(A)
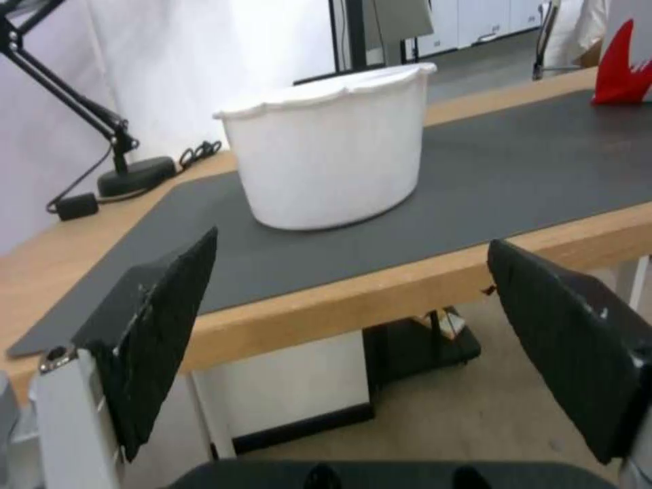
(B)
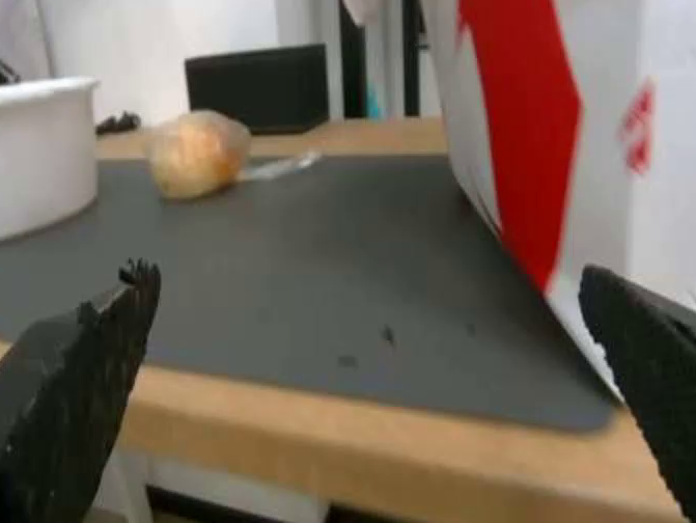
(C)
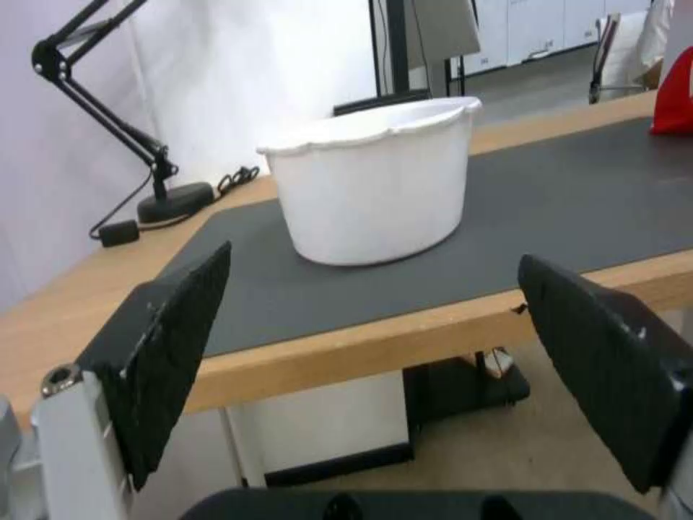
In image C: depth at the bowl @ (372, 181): 11.7 in
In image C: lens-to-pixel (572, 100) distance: 121.5 in
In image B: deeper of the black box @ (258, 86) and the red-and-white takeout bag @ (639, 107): the black box
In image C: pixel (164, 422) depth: 3.4 in
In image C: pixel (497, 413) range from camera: 49.1 in
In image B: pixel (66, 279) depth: 15.2 in
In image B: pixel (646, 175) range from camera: 7.3 in
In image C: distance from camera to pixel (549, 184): 16.8 in
